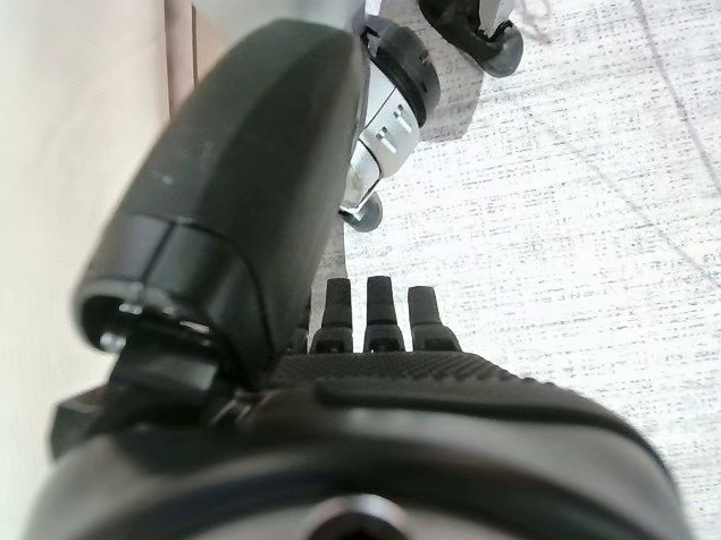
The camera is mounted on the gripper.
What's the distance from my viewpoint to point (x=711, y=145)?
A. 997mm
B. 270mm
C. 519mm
C
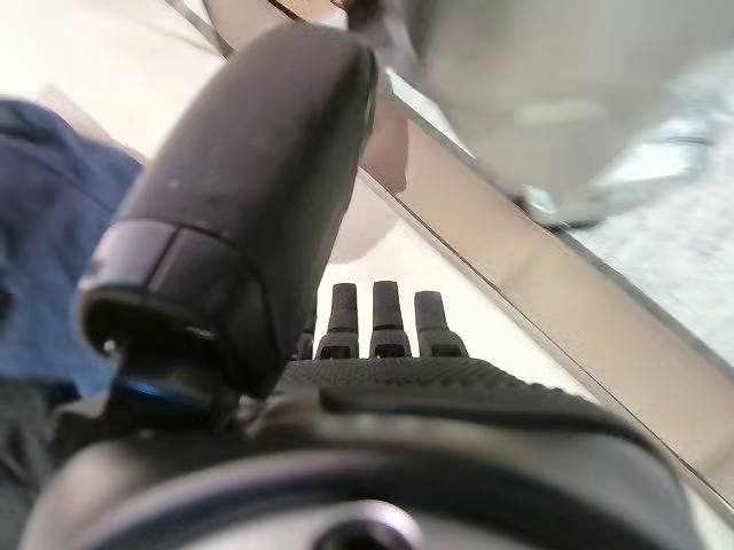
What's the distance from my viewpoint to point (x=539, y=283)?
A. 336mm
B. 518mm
A
